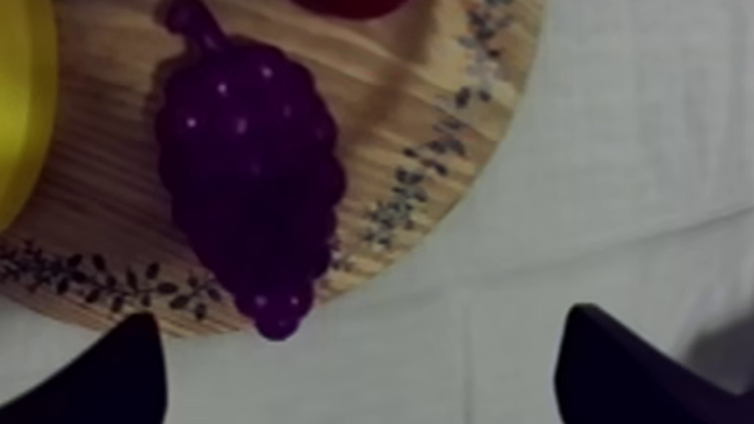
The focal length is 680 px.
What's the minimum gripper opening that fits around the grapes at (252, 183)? 67 millimetres or so.
